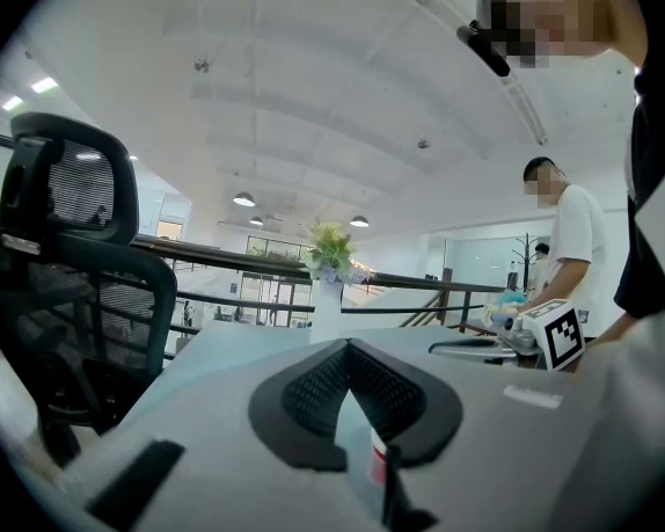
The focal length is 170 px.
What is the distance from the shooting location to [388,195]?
482.9 centimetres

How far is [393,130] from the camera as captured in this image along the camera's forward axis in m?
2.614

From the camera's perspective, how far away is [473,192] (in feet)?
9.167

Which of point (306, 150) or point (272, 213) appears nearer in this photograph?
point (306, 150)

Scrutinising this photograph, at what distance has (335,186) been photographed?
4.830 meters

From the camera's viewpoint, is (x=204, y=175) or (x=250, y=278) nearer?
(x=204, y=175)

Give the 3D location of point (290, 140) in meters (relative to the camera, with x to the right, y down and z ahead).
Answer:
(-0.990, -2.807, 3.366)

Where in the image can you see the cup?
(378, 467)

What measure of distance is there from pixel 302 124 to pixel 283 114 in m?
0.457

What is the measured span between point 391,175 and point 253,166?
3702 millimetres

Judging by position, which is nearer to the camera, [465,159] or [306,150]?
[465,159]

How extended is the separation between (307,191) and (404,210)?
2956 millimetres

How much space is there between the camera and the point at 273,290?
713.1 centimetres

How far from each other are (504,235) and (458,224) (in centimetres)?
166.9

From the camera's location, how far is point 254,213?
573.4 cm

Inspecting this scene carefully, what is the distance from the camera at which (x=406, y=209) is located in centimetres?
450.6

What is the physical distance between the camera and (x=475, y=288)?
143.2 centimetres

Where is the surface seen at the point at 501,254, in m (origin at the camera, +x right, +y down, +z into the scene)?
(4.280, -0.241, 3.346)
